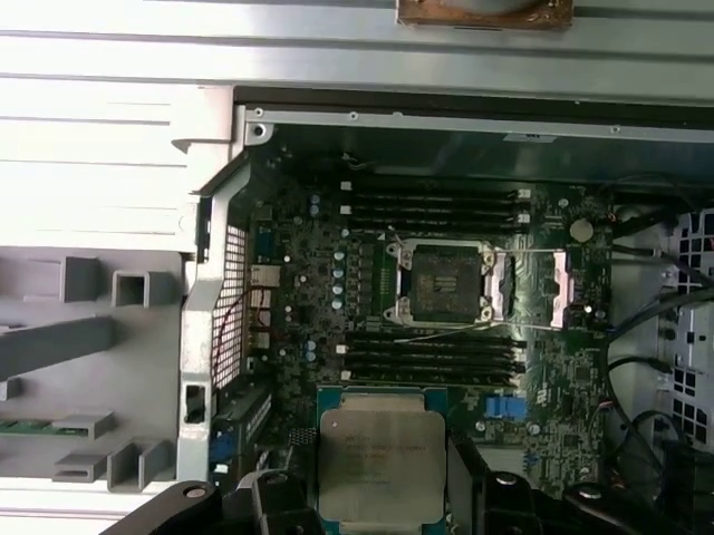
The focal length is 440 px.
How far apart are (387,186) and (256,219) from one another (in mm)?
113

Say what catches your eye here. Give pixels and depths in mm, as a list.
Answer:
- cpu [379,464]: 149 mm

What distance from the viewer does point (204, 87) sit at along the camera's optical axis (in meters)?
0.23

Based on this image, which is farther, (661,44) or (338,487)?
(661,44)

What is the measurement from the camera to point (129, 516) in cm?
9.1

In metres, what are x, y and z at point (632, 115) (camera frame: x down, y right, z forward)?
(-0.082, 0.145, 0.229)

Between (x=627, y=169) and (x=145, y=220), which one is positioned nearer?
(x=627, y=169)

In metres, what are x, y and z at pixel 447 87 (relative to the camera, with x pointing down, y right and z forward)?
(-0.169, 0.085, 0.403)

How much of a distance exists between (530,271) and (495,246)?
37 mm

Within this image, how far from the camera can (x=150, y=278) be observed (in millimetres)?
358

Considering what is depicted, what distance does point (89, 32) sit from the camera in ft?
1.33

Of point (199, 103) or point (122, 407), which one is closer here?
point (199, 103)

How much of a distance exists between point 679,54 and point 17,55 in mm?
612

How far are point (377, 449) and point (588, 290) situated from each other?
0.996ft

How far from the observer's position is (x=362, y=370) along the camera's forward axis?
37.3 cm

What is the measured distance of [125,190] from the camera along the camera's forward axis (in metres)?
0.40

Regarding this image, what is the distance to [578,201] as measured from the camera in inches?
14.91

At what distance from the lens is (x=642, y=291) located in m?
0.39
